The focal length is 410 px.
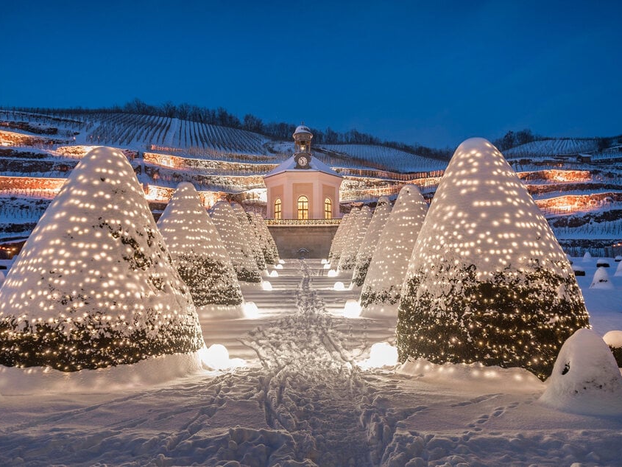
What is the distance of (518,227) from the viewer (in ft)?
15.4

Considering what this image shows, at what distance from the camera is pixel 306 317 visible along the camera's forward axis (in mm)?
9213

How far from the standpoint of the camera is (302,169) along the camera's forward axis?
37995mm

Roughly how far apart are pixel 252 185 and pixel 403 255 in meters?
44.0

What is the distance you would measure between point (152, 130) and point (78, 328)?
222ft

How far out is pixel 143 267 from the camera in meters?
4.60

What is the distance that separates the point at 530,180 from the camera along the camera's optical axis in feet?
170

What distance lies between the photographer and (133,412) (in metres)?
3.53

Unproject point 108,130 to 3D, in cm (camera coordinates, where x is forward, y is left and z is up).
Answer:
(5980, 2989, 1515)

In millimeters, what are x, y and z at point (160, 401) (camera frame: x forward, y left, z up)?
(3797, 1409, -1569)

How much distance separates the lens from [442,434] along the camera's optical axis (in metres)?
3.12

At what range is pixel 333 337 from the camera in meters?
7.18

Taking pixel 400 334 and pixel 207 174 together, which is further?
pixel 207 174

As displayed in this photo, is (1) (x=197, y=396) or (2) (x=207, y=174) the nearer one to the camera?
(1) (x=197, y=396)

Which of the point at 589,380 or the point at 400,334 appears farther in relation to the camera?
the point at 400,334

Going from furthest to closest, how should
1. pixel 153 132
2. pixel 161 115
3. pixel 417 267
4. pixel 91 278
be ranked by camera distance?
pixel 161 115 → pixel 153 132 → pixel 417 267 → pixel 91 278

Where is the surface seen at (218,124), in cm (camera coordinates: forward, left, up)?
(7928, 1787, 2117)

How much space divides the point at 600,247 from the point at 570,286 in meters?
35.8

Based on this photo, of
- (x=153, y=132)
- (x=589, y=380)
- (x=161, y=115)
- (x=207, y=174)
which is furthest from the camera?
(x=161, y=115)

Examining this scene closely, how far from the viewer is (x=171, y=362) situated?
463 cm

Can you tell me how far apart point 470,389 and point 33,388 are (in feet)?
14.3

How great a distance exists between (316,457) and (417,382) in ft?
6.34

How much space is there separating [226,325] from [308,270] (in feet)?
44.9
